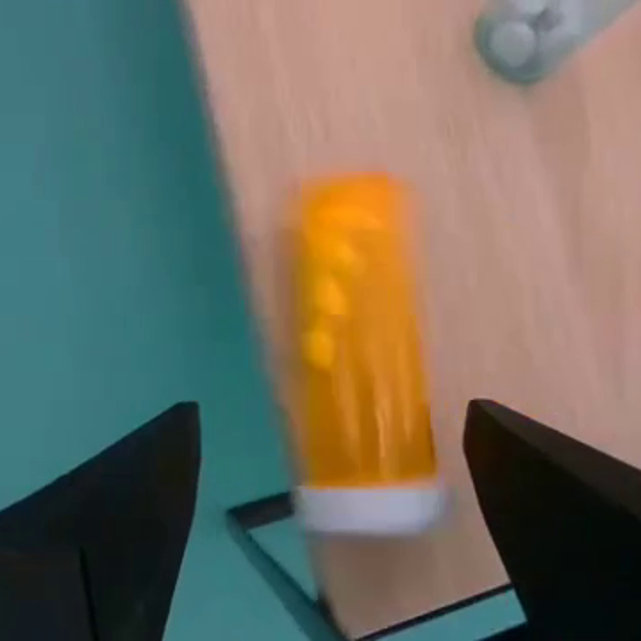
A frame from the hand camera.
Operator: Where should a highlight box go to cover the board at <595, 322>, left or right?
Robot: Right
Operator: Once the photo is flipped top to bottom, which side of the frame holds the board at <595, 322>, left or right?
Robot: Right
